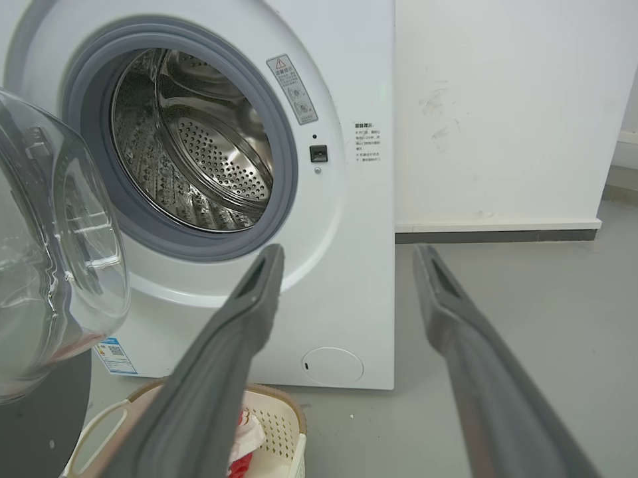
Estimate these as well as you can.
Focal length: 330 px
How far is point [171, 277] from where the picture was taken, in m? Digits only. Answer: 0.587
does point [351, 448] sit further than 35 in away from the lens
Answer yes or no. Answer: no
